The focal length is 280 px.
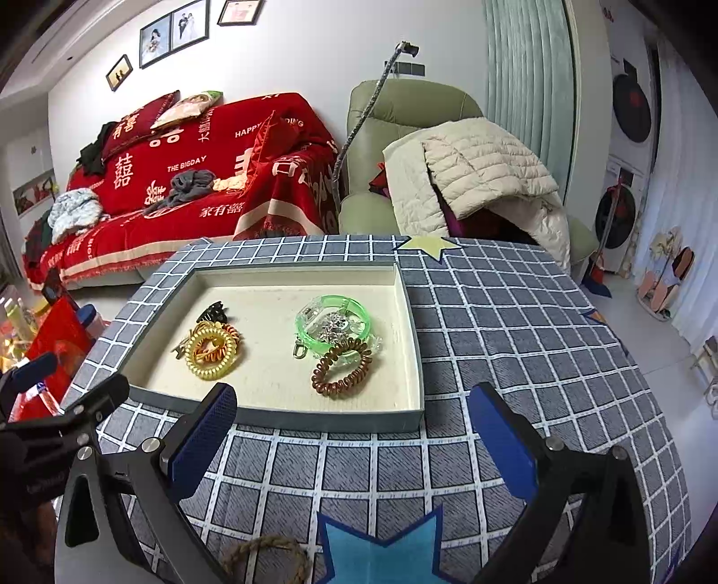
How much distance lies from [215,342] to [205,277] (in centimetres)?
14.9

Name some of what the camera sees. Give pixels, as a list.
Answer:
- green bangle (334, 319)
- brown coil hair tie (342, 366)

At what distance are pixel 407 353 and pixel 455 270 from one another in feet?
0.64

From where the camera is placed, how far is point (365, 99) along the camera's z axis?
1.01 m

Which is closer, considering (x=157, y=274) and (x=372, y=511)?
(x=372, y=511)

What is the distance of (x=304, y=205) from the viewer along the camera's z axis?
3.001 ft

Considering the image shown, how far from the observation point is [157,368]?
0.25 metres

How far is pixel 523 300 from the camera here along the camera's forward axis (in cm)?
33.4

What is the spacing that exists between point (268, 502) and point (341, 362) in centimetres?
14.2

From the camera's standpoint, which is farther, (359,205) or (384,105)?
(384,105)

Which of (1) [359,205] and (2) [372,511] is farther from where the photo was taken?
(1) [359,205]

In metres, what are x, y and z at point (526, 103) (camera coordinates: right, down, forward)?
(0.870, -1.015, 0.880)

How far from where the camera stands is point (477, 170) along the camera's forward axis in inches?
22.39

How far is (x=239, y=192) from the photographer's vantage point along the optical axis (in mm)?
1136

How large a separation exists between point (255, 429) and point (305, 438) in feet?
0.15

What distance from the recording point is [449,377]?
0.24 meters

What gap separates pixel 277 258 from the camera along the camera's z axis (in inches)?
17.12

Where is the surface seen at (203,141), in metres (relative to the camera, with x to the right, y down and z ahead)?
(-0.907, -1.012, 1.291)
